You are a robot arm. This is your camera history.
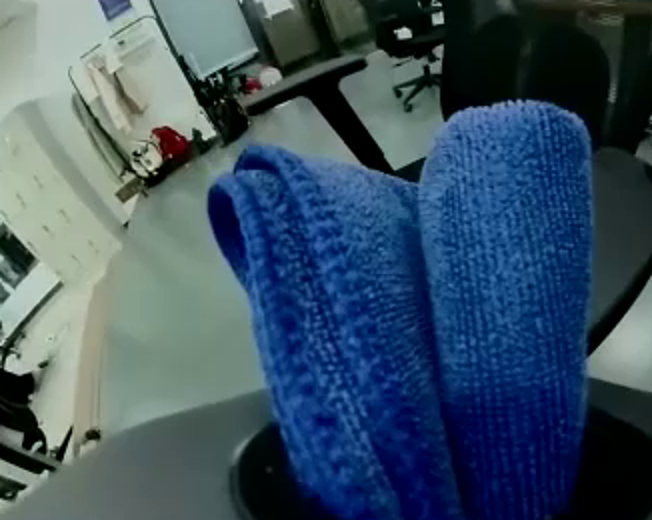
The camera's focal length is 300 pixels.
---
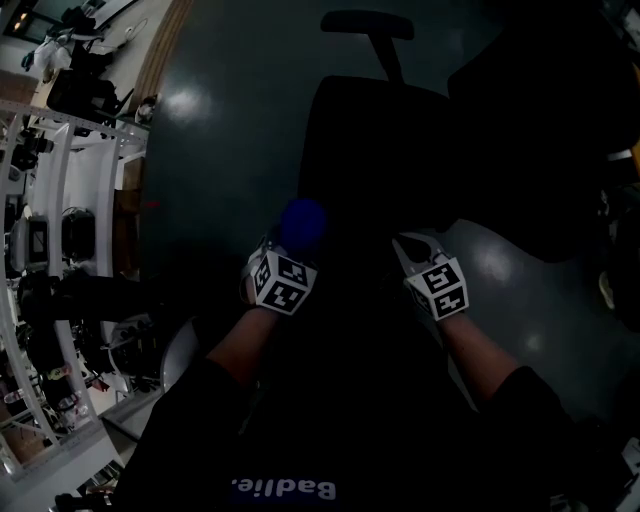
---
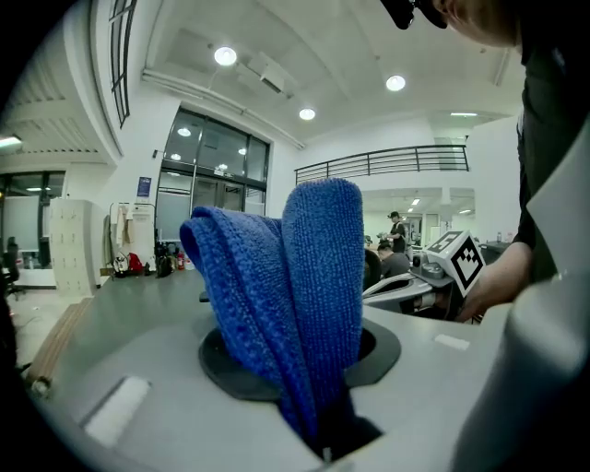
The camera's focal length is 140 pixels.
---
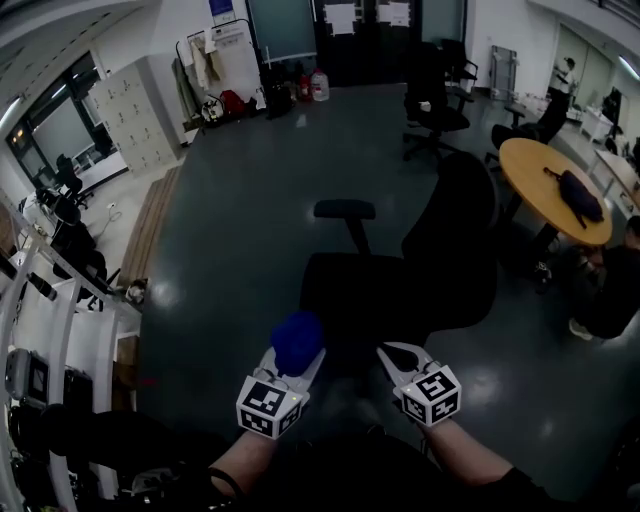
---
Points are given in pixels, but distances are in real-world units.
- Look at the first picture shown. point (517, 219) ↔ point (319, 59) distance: 4.3 metres
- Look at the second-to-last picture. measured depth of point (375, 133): 3.5 metres
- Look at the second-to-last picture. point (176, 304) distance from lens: 1.4 metres
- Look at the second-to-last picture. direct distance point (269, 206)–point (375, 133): 4.3 metres
